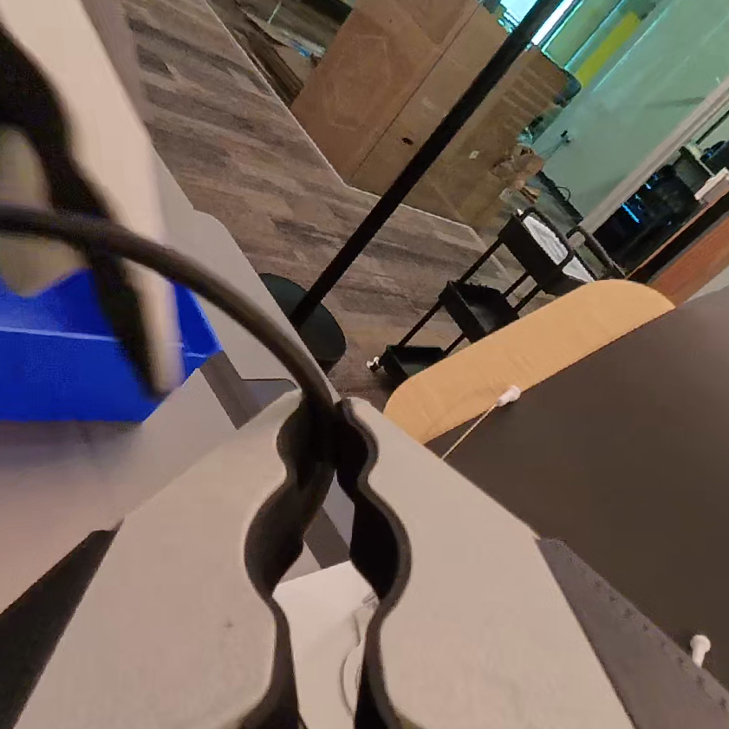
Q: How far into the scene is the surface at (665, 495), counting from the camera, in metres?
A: 0.453 m from the camera.
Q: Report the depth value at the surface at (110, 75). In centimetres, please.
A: Estimated at 17.2 cm.
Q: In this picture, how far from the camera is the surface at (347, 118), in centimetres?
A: I'd estimate 362.4 cm.
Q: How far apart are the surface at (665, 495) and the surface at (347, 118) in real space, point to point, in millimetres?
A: Looks like 3414 mm.
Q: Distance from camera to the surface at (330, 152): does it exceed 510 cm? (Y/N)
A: N
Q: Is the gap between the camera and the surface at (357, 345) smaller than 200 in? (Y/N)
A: Y
